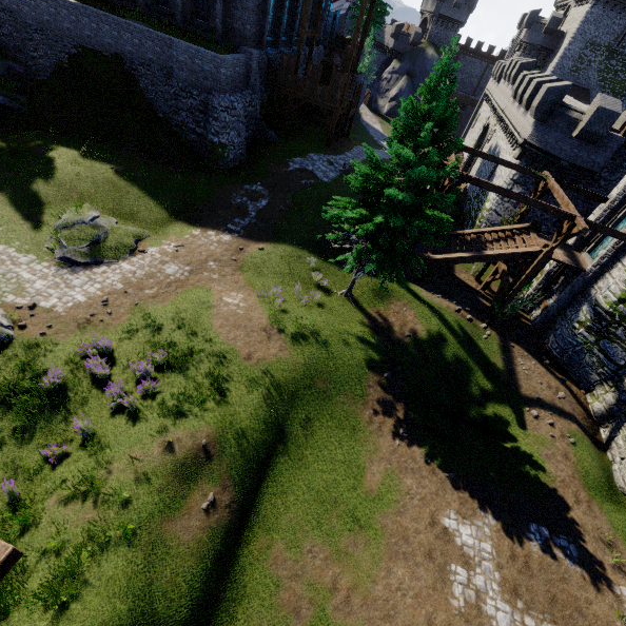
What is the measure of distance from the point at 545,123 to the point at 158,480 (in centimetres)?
2852

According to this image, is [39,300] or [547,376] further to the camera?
[547,376]

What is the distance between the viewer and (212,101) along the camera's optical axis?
846 inches

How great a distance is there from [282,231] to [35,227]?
41.8 feet

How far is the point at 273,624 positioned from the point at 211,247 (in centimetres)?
1627

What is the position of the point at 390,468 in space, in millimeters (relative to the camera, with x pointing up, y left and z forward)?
(-5795, -2897, 12648)

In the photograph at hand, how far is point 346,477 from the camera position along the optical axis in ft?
39.9

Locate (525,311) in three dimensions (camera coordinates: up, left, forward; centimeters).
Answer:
(12, -1431, 2241)

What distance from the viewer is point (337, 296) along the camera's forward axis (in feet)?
59.8

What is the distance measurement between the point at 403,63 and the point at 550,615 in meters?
66.9

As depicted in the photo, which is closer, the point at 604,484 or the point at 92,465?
the point at 92,465

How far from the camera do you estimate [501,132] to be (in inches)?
1239

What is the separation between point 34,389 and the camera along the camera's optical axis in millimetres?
11271

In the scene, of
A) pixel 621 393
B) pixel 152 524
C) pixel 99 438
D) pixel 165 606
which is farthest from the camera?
pixel 621 393

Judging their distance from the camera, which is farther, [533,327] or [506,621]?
[533,327]

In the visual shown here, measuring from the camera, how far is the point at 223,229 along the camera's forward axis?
20.2 m

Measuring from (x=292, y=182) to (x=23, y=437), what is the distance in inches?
753

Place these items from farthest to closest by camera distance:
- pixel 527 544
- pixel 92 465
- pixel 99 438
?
pixel 527 544
pixel 99 438
pixel 92 465

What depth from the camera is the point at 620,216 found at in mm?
17407

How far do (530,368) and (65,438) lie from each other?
20.1m

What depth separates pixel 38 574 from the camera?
780cm

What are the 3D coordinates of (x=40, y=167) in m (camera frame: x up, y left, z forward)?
(8.52, 15.86, 19.83)

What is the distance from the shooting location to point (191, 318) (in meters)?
14.8
